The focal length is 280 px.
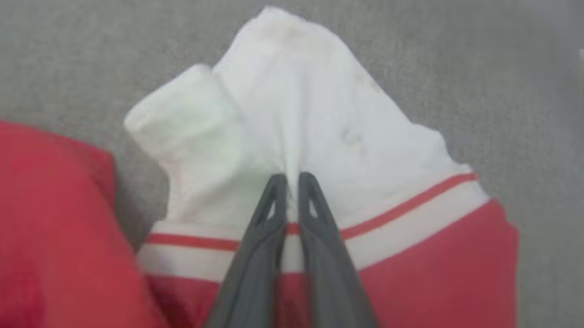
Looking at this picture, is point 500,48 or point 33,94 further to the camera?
point 500,48

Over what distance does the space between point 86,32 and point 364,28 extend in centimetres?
14.1

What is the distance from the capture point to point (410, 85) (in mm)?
136

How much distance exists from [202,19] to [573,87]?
0.682 feet

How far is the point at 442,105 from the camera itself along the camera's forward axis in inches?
5.23

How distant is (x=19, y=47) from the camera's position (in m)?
0.136

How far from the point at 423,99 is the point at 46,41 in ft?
0.616

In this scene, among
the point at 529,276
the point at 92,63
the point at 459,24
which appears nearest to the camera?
the point at 529,276

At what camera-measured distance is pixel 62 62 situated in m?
0.131

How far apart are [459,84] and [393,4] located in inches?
2.37

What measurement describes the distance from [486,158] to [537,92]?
59 millimetres

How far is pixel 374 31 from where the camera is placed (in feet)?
0.482

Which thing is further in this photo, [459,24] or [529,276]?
[459,24]

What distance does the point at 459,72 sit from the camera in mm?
141

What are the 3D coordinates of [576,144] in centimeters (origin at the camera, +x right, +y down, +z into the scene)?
(14.7, -1.0, 13.2)

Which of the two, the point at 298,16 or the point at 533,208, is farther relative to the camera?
the point at 298,16

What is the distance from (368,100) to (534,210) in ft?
0.295

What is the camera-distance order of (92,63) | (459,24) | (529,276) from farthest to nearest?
(459,24) → (92,63) → (529,276)

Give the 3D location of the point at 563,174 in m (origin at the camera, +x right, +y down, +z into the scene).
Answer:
(0.132, 0.005, 0.126)

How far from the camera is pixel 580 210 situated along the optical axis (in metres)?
0.120

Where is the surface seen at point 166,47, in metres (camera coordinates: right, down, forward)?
(-0.059, -0.055, 0.133)

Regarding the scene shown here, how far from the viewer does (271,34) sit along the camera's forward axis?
13.4 cm

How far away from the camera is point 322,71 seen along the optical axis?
130 mm
